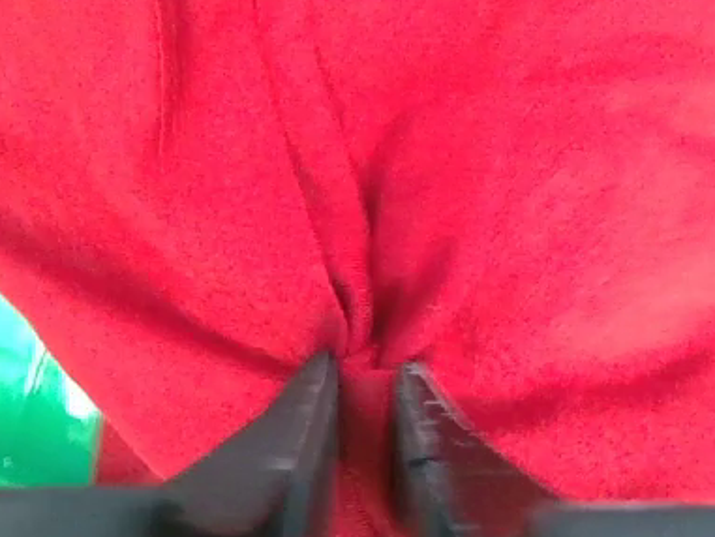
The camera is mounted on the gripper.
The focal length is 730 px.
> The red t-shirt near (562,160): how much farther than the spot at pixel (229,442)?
4.6 cm.
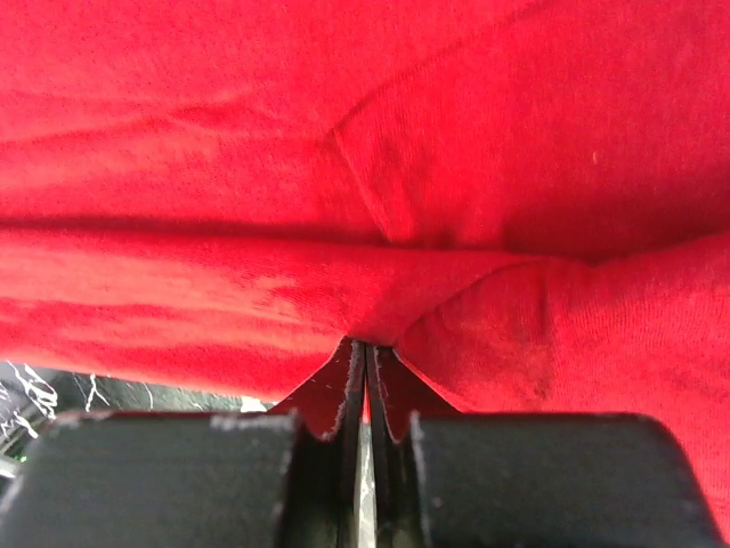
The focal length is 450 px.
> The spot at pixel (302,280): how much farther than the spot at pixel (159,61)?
2.3 cm.
